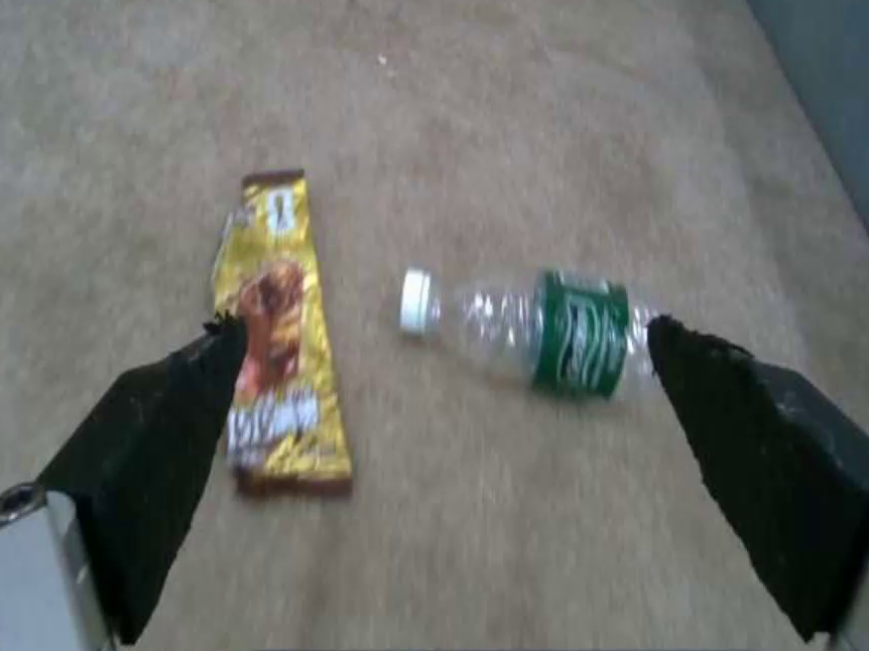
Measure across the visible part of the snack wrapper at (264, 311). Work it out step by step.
True size ≈ 19.7 cm
Edges: (243, 181), (293, 490)
Apparent size = √((293 - 243)² + (490 - 181)²) = 313 px
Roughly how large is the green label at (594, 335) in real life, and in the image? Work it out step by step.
True size ≈ 5.1 cm
Edges: (542, 332), (625, 338)
Apparent size = √((625 - 542)² + (338 - 332)²) = 83 px
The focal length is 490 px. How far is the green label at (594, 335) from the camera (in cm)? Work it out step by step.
Distance from the camera = focal length · true size / apparent size = 490 · 5.1 / 83 = 30.1 cm
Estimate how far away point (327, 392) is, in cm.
30.1
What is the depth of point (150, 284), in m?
0.334
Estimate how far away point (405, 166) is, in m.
0.445
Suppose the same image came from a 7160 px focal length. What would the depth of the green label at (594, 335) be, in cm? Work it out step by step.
Distance from the camera = focal length · true size / apparent size = 7160 · 5.1 / 83 = 440.0 cm
